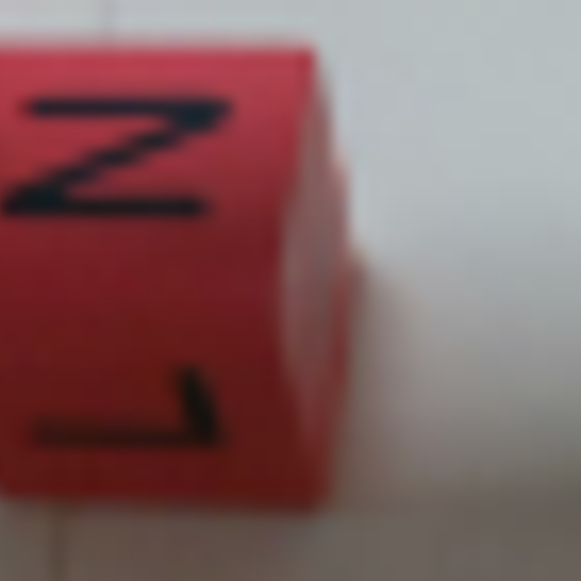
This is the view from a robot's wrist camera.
1. Which is at less depth: point [522, 473] or point [489, 141]? Answer in a sentence.
The nearer one is point [522, 473].
2. How much more remote from the camera is point [439, 489] than point [107, 190]? Tell me briefly.
24 mm.
3. Is point [506, 91] farther from the camera than point [141, 58], or is it the other way around? Answer in a sentence.
Point [506, 91] is the farther one.
4. Give the depth of point [307, 273] relative to the camera. Answer in a sentence.
The depth is 158 mm.
5. Straight-line distance, point [506, 91] to point [107, 190]? Tell me briefly.
Roughly 74 mm.
